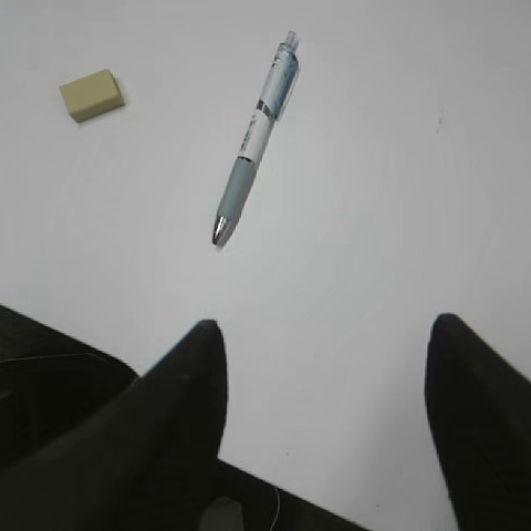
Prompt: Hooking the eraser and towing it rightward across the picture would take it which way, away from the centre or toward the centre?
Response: toward the centre

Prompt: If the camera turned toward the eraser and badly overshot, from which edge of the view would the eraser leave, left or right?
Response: right

